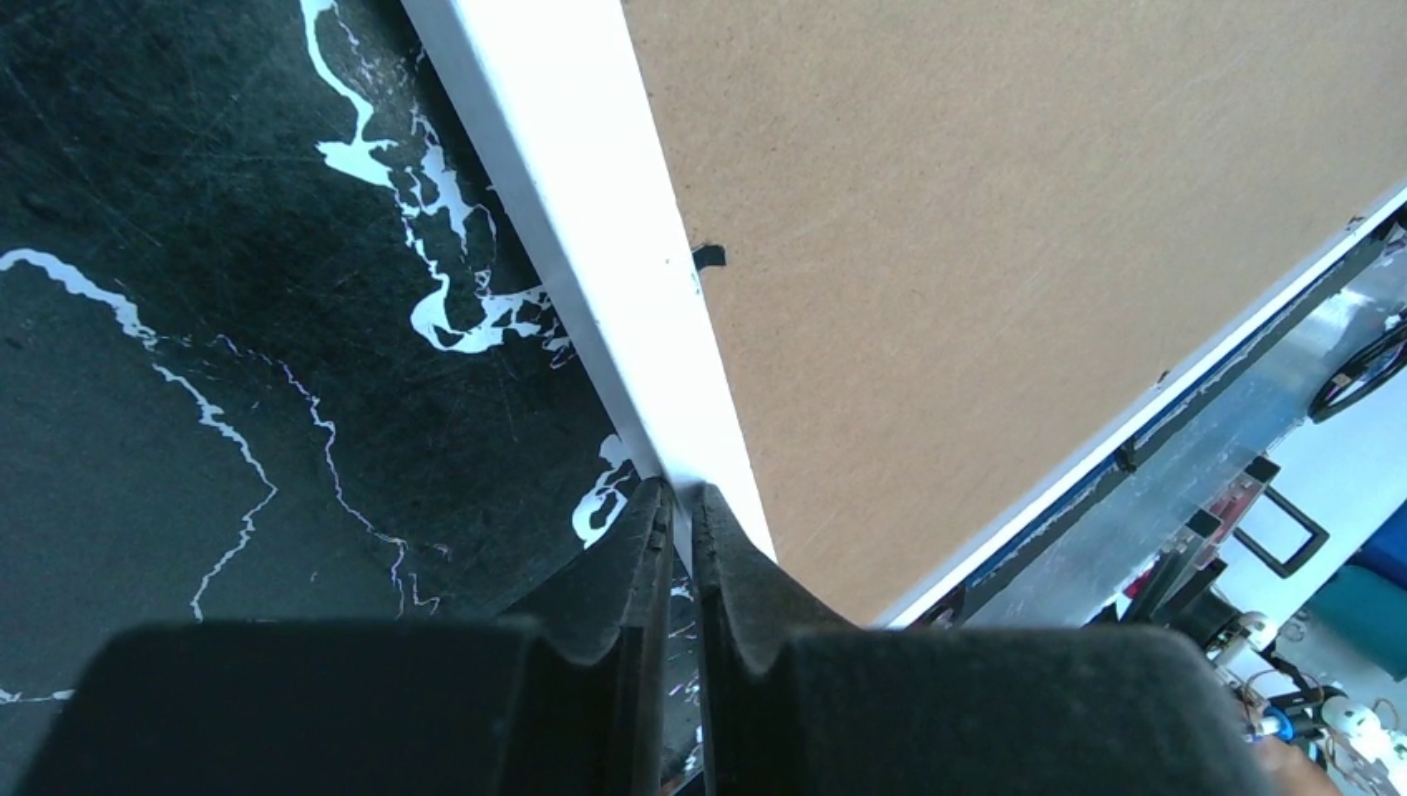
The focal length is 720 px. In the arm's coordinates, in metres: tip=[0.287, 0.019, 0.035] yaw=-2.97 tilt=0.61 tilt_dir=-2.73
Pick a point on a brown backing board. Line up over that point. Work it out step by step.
Brown backing board: at (1009, 186)
Spot straight below the gripper: (626, 430)
Offset right in the picture ≈ 0.086 m
Offset up in the picture ≈ 0.045 m
Picture right, in the arm's axes = (cos(yaw), sin(yaw)) = (cos(-2.97), sin(-2.97)) = (-0.985, -0.171)
Picture up, in the arm's axes = (-sin(yaw), cos(yaw)) = (0.171, -0.985)
Move = offset right · picture right + offset up · picture up = 0.086 · (-0.985, -0.171) + 0.045 · (0.171, -0.985) = (-0.077, -0.059) m
Target = tip + move = (0.287, 0.019) + (-0.077, -0.059) = (0.210, -0.040) m
Distance to move = √((-0.077)² + (-0.059)²) = 0.097 m
Lined up to begin with (within 0.02 m)? 0.097 ≥ 0.02, so no
